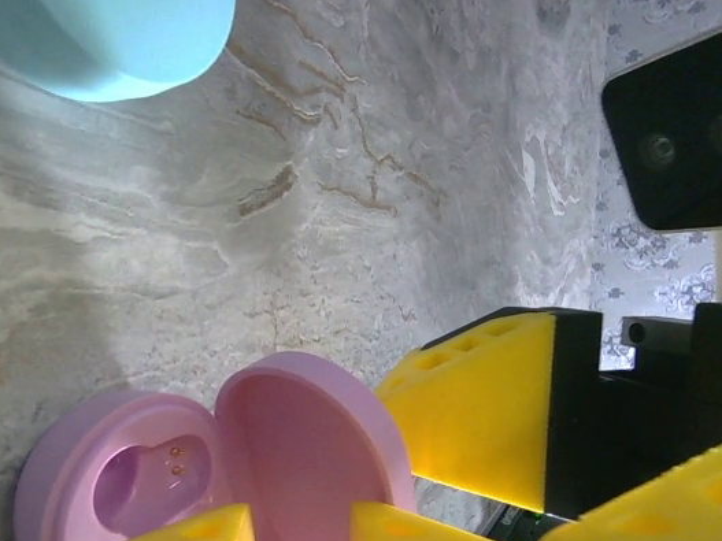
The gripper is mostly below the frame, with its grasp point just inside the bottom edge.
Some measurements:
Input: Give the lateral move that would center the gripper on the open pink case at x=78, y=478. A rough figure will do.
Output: That's 3 cm to the left.
